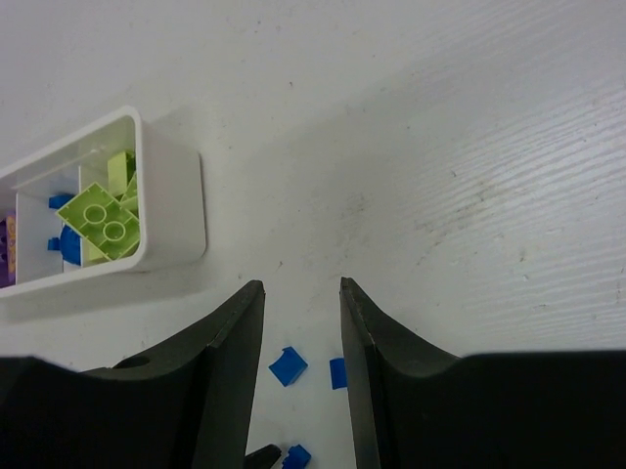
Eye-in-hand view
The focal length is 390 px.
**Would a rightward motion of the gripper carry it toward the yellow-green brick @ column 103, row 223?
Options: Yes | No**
No

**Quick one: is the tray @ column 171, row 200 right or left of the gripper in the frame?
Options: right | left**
left

